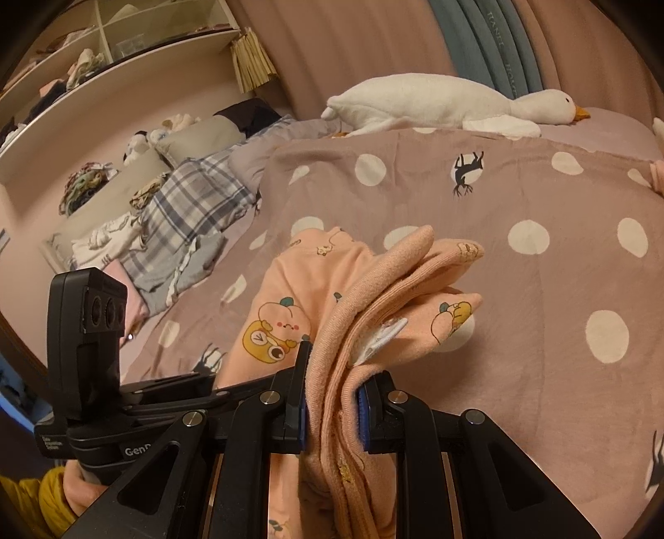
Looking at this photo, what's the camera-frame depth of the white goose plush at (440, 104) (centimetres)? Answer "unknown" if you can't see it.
around 44.8cm
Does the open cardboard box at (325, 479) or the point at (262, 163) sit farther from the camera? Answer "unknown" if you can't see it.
unknown
